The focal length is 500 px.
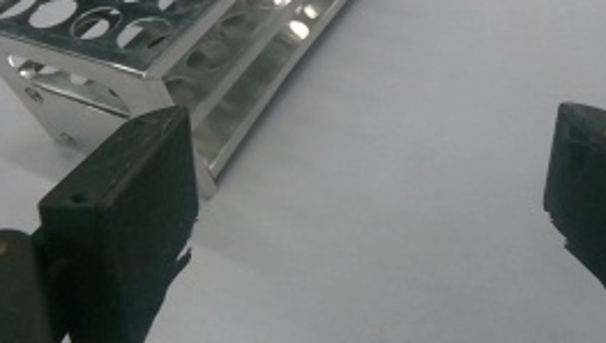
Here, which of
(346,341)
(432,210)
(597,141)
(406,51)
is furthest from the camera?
(406,51)

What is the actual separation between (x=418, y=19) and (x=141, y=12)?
159 mm

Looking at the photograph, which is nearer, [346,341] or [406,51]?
[346,341]

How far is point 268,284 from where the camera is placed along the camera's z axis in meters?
0.195

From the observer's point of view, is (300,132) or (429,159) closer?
(429,159)

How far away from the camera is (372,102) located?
0.808 feet

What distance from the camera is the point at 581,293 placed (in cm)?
17.2

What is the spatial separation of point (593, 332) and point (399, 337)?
0.064m

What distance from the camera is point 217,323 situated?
0.188 metres

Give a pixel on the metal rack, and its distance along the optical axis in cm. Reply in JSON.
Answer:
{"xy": [192, 3], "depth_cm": 19.0}

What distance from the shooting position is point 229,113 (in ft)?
0.762

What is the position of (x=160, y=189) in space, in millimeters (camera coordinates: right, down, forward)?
(-23, 3, 84)

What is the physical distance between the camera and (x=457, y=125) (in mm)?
228

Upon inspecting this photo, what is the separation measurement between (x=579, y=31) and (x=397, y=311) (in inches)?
7.28

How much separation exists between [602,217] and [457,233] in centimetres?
11.7

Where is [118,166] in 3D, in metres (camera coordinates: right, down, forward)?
(-0.028, -0.001, 0.079)

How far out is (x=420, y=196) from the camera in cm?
20.8

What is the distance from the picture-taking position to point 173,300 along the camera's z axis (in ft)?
0.647
